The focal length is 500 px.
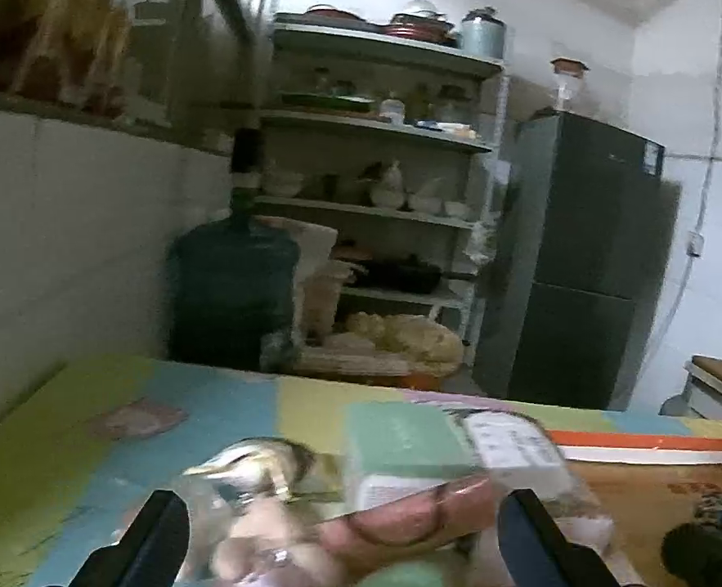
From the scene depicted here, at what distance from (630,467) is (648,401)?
1948mm

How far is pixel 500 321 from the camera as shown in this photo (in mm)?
2151

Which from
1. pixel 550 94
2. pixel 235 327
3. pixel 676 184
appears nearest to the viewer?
pixel 235 327

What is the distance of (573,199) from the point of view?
183.6 cm

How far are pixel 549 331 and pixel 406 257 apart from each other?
697 millimetres

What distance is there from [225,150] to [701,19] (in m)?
2.197

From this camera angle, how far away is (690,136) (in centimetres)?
184.6

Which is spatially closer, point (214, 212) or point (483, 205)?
point (214, 212)

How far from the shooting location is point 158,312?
880 millimetres

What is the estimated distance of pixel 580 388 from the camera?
81.73 inches

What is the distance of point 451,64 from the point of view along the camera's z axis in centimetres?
200.4

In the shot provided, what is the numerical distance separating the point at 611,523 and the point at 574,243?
183.3 centimetres

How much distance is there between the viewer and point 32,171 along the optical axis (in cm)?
37.4

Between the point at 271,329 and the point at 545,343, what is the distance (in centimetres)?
134.6

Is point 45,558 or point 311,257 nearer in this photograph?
point 45,558

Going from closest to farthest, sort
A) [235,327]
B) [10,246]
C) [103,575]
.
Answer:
[103,575]
[10,246]
[235,327]

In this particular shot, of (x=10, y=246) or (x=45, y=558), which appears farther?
(x=10, y=246)

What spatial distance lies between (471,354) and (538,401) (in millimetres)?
439

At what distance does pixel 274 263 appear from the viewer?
101.4 centimetres

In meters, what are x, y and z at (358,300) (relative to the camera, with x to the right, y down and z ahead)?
(-0.010, 0.029, 2.079)

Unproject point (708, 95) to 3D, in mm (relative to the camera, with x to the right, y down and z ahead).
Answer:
(1523, -937, 1705)

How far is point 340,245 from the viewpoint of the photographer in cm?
218.3

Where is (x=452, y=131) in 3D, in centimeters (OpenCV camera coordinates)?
(37.8, -68.0, 198.9)
